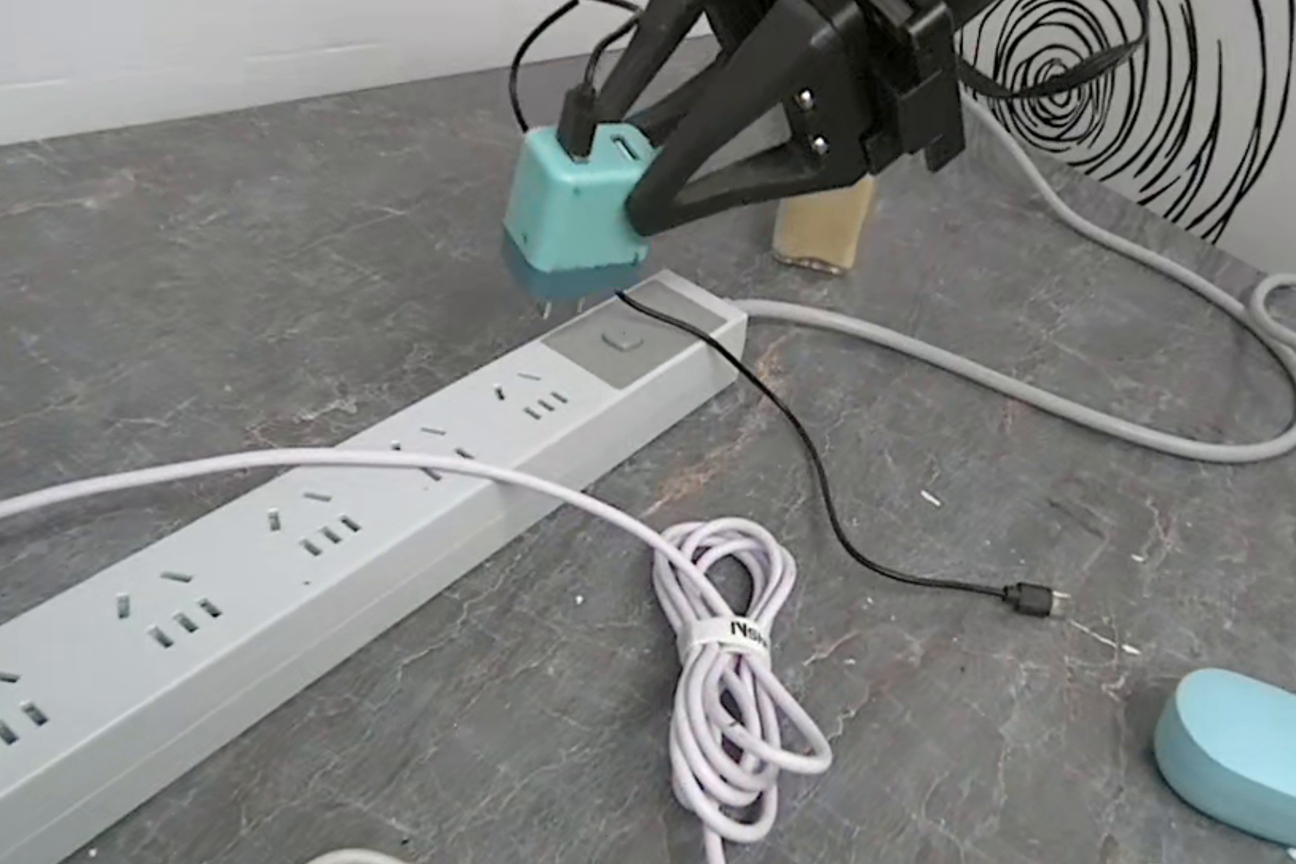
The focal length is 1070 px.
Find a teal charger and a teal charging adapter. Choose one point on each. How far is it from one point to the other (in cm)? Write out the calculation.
Teal charger: at (1256, 756), depth ~ 31.3 cm
Teal charging adapter: at (576, 251), depth ~ 32.9 cm
Difference in the image plane ~ 24.7 cm
Depth difference = 32.9 - 31.3 = 1.6 cm
Total distance = sqrt(difference in the image plane**2 + depth difference**2) = sqrt(24.7**2 + 1.6**2) = 24.8 cm
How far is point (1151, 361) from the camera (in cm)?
52.2
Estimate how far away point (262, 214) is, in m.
0.464
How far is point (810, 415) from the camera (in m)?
0.434
